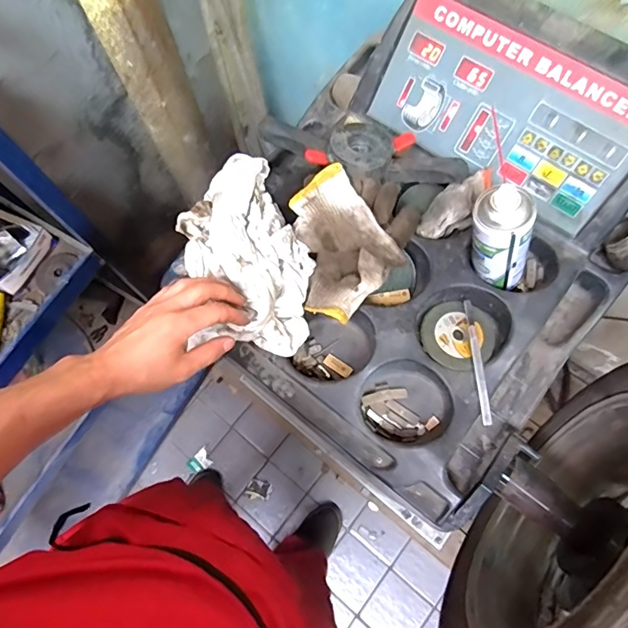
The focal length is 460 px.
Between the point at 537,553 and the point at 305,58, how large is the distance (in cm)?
117.2

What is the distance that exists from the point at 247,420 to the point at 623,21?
50.83 inches

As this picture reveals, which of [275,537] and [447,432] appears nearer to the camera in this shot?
[447,432]

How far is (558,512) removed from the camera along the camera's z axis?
26.32 inches

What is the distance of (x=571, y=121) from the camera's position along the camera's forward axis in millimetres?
569

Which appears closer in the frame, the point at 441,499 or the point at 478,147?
the point at 441,499

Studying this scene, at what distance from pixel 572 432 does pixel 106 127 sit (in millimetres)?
1230

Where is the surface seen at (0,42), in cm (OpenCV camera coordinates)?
(-55.4, -48.0, 81.2)

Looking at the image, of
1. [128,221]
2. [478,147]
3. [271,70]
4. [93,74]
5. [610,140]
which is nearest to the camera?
[610,140]

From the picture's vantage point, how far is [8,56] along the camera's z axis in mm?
837

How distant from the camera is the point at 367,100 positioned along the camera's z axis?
2.230 feet

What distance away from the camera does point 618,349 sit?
1215mm

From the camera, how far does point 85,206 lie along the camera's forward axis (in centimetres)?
121.1

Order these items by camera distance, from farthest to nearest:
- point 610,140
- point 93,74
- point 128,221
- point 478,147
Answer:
point 128,221, point 93,74, point 478,147, point 610,140

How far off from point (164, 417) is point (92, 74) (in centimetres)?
93.7

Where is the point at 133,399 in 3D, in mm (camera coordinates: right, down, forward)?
(-530, 252, 1353)

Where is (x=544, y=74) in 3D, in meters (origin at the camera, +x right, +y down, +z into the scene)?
(0.283, -0.294, 0.564)

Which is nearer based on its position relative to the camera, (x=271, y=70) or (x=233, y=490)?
(x=271, y=70)

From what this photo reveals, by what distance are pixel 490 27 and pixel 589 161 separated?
0.209 metres

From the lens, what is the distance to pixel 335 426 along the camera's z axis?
1.946 ft

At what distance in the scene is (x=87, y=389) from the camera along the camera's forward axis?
0.427 meters

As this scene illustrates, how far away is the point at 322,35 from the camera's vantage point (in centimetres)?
102.4

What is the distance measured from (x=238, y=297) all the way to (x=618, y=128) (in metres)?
0.492
